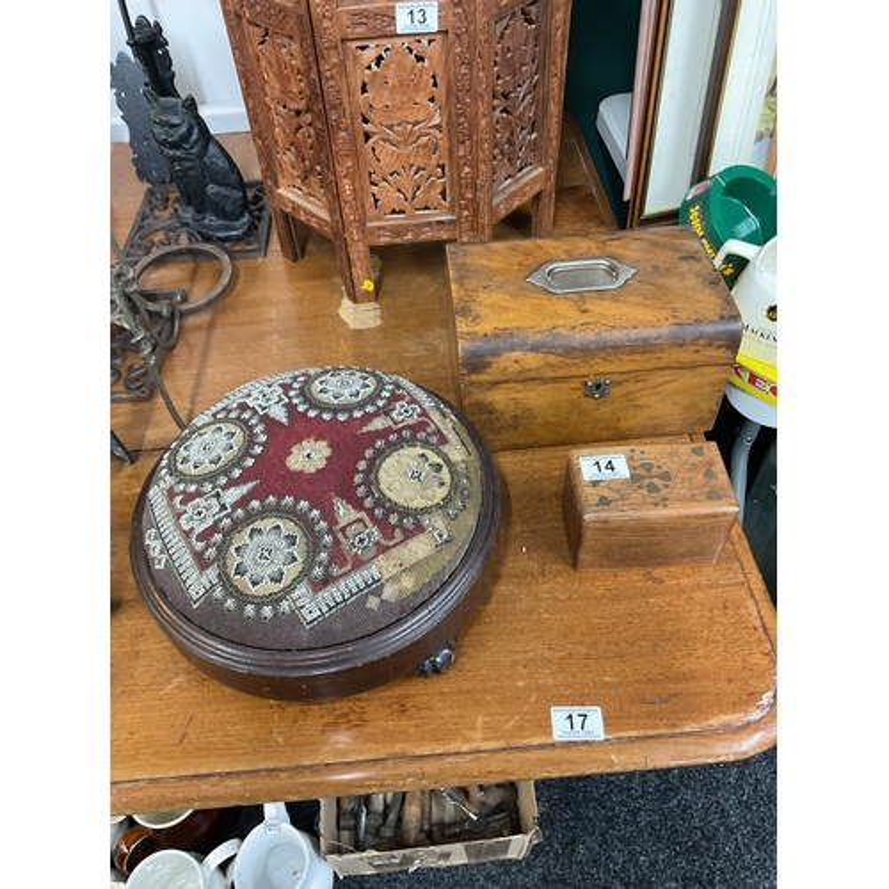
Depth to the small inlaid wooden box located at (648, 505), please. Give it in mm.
Around 978 mm.
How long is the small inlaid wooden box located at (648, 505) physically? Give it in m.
0.150 m, roughly.
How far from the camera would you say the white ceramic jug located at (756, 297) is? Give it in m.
Roughly 1.142 m.
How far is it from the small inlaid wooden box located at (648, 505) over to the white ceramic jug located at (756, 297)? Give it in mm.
The distance is about 294 mm.
